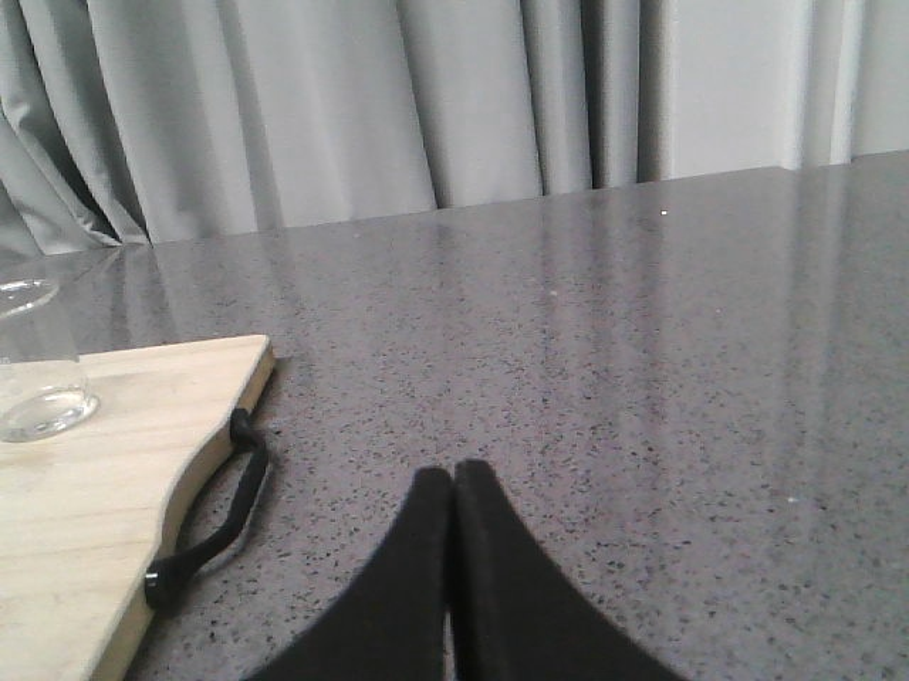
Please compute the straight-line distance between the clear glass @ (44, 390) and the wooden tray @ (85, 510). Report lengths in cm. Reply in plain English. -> The Euclidean distance from the clear glass @ (44, 390) to the wooden tray @ (85, 510) measures 8.6 cm.
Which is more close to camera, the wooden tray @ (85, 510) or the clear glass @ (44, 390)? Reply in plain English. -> Of the two, the wooden tray @ (85, 510) and the clear glass @ (44, 390), the one nearest the camera is the wooden tray.
